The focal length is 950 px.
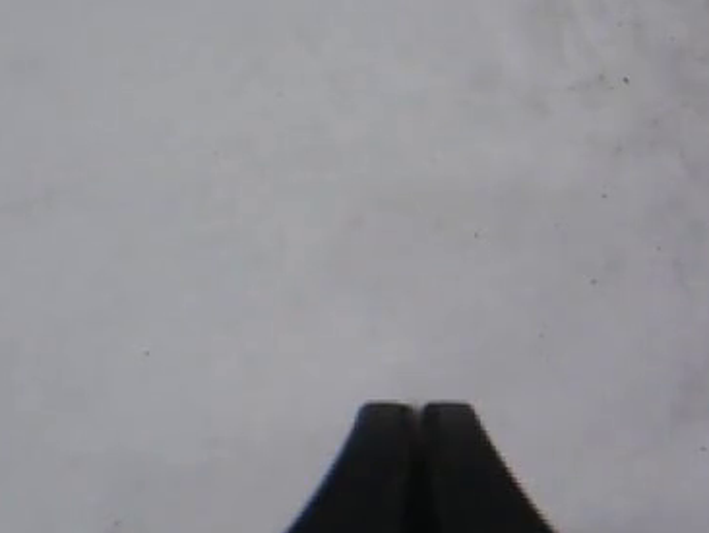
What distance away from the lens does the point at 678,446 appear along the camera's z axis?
197mm

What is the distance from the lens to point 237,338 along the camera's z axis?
9.11 inches

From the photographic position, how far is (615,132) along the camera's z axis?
0.246 m

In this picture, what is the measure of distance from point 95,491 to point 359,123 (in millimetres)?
116

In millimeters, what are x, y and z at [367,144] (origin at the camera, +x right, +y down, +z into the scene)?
(3, -33, 258)

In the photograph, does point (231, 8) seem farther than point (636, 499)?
Yes

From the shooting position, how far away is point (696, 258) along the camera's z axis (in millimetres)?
221

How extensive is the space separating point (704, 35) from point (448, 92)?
73 mm

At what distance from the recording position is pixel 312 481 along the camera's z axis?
20.8cm

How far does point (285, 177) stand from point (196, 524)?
9.3cm

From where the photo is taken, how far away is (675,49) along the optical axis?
25.8cm

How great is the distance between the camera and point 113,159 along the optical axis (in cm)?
27.2

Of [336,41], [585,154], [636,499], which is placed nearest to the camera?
[636,499]

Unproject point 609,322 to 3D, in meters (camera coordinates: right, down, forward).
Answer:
(0.058, 0.013, 0.216)

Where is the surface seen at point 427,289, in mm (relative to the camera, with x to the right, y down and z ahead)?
(17, 6, 229)

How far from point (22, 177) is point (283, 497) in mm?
127

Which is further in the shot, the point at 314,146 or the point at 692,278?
the point at 314,146

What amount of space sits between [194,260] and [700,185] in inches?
5.05

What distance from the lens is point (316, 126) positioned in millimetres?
265

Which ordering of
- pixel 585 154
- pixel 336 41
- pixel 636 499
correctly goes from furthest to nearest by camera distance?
pixel 336 41, pixel 585 154, pixel 636 499

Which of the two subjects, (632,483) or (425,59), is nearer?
(632,483)

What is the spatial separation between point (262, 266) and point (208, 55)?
8.3 cm

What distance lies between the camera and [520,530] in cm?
8.6
